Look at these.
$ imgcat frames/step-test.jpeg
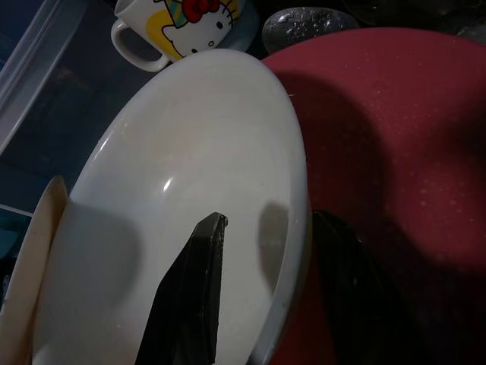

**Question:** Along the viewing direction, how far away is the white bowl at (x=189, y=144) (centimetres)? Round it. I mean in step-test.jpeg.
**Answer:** About 18 cm

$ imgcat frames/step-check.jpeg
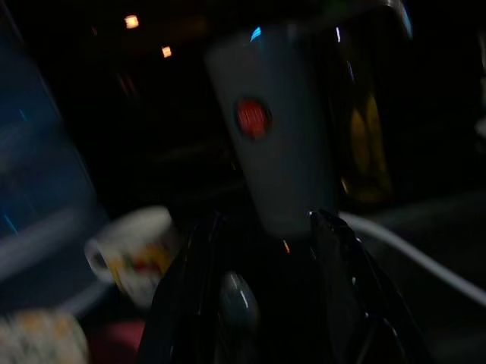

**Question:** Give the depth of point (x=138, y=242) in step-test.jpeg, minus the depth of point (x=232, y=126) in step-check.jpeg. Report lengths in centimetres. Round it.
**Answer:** -18 cm

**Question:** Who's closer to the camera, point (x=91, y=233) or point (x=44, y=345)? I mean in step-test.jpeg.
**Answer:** Point (x=44, y=345)

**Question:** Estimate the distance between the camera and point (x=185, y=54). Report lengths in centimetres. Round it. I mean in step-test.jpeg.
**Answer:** About 23 cm

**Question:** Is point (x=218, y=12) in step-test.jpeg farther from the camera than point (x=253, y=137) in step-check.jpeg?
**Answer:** No

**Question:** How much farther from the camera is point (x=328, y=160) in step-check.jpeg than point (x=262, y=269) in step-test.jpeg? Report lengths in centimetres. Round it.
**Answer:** 26 cm

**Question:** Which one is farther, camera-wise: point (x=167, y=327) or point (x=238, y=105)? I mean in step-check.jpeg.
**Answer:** Point (x=238, y=105)

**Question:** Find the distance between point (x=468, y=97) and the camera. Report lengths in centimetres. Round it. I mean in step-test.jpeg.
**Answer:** About 10 cm

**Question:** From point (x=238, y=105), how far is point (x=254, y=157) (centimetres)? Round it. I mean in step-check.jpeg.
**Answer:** About 6 cm

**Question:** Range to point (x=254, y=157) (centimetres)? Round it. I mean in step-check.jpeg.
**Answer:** About 37 cm

